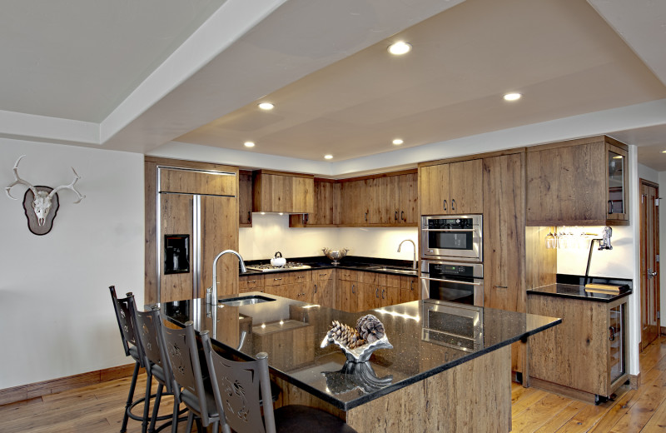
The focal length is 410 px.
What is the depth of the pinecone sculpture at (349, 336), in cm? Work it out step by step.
Edge pixels: (329, 329), (366, 344)
Actual size ≈ 17.3 cm
Size in pixels = √((366 − 329)² + (344 − 329)²) = 40 px
Depth = focal length × actual size / size in pixels = 410 × 17.3 / 40 = 177.3 cm
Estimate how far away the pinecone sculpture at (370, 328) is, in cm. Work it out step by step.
Edge pixels: (363, 315), (376, 340)
Actual size ≈ 12.8 cm
Size in pixels = √((376 − 363)² + (340 − 315)²) = 28 px
Depth = focal length × actual size / size in pixels = 410 × 12.8 / 28 = 187.4 cm
